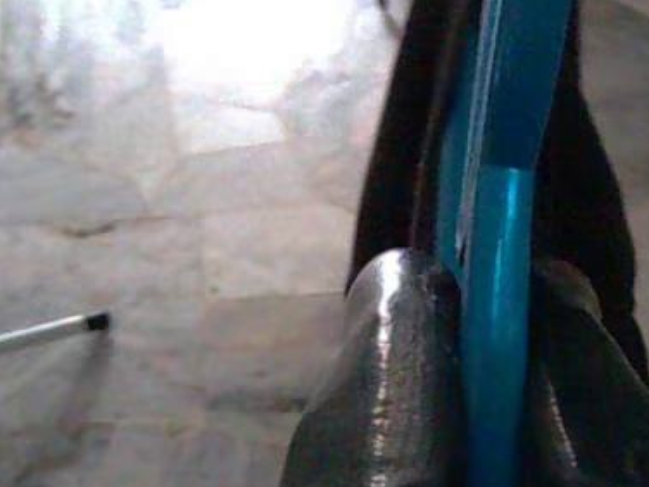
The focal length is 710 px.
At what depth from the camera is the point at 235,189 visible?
102.9 cm

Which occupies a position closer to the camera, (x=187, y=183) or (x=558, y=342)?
(x=558, y=342)

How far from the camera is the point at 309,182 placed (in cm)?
101.1

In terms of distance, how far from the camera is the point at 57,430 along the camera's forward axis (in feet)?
2.884

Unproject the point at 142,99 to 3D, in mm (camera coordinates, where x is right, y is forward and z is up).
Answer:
(-292, 1187, 234)

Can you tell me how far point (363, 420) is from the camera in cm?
5.9

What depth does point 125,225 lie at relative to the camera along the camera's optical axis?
1030 millimetres

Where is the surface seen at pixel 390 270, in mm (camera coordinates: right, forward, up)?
(7, 76, -3)

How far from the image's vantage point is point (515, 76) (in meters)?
0.064

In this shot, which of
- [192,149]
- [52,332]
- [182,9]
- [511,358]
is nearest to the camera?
[511,358]

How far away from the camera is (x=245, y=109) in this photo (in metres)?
1.123

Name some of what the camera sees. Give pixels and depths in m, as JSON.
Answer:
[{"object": "blue bar", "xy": [503, 196], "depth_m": 0.066}]

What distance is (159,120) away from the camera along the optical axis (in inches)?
45.18

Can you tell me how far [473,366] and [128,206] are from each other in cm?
103.2

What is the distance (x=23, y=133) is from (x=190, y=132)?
282 millimetres

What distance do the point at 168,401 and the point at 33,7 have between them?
0.906 meters

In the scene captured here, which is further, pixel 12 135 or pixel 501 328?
pixel 12 135

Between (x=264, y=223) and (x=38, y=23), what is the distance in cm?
69.8
